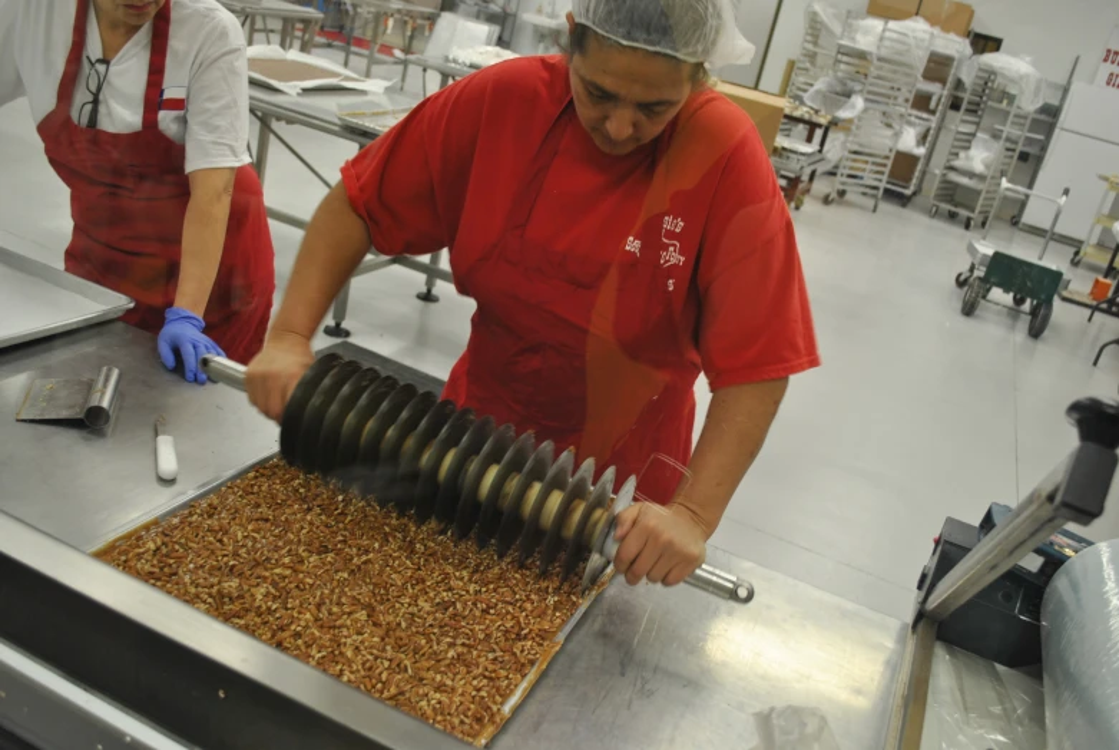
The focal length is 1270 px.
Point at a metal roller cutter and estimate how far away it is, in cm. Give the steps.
Pixel: (456, 471)
Opposite edges: (202, 359), (752, 595)
Apparent span = √((752 - 202)² + (595 - 359)²) = 598 px
True span ≈ 74.8 cm
Depth = focal length · true span / apparent span = 1270 · 74.8 / 598 = 158.9 cm
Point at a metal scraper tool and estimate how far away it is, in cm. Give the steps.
Pixel: (73, 400)
Opposite edges: (16, 413), (116, 393)
Apparent span = √((116 - 16)² + (413 - 393)²) = 102 px
True span ≈ 14.7 cm
Depth = focal length · true span / apparent span = 1270 · 14.7 / 102 = 183.0 cm
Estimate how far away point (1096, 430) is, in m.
1.284
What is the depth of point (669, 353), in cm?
188.8
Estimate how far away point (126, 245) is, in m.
2.319
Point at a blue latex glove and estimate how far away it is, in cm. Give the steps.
Pixel: (185, 343)
Opposite edges: (171, 307), (202, 383)
Apparent span = √((202 - 171)² + (383 - 307)²) = 82 px
True span ≈ 13.1 cm
Depth = focal length · true span / apparent span = 1270 · 13.1 / 82 = 202.9 cm
